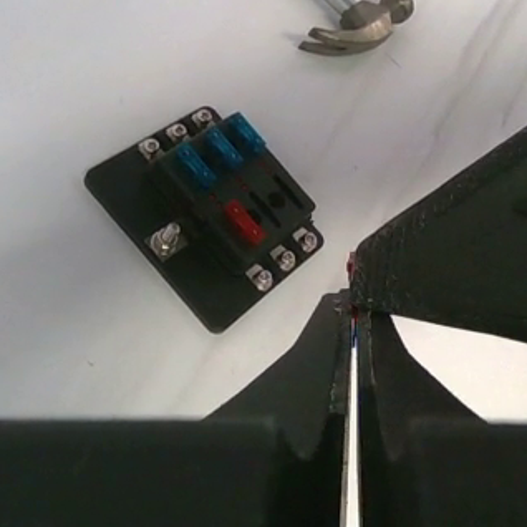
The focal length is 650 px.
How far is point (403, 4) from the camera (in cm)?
38.1
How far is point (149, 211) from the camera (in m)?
0.267
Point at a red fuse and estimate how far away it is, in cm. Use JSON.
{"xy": [249, 231], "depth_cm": 25.8}
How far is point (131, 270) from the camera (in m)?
0.258
